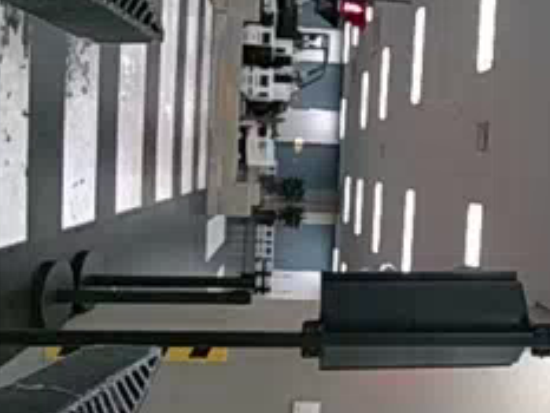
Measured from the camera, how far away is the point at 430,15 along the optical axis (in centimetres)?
536.3

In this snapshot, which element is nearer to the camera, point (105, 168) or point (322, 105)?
point (105, 168)

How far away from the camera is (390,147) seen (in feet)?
22.397

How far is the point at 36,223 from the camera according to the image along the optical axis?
2.073 meters

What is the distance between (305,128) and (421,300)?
6884 mm

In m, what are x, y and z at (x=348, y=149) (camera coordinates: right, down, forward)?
(1.202, -0.921, 8.202)

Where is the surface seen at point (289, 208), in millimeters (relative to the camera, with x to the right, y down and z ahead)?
(255, 35, 8268)

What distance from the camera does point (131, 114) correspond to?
3.022 m

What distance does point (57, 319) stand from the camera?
2239mm

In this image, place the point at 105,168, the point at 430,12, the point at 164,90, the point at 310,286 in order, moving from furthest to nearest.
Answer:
the point at 310,286
the point at 430,12
the point at 164,90
the point at 105,168

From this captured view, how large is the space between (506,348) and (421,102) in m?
4.473

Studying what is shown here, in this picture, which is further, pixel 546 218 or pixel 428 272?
pixel 546 218

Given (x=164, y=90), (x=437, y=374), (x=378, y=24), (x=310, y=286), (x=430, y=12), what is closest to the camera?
(x=437, y=374)

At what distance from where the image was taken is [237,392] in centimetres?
221.4

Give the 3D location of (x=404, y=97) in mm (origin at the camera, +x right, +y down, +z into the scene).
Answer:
(1634, -1367, 6229)

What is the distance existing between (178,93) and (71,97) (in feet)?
5.969

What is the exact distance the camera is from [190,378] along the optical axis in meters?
2.218

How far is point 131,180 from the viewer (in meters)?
3.087

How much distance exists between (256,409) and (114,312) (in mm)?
784

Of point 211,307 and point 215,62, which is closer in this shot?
point 211,307

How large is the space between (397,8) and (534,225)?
428.7 centimetres

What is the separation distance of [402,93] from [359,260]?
2.500 meters

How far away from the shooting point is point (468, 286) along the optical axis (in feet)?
5.287
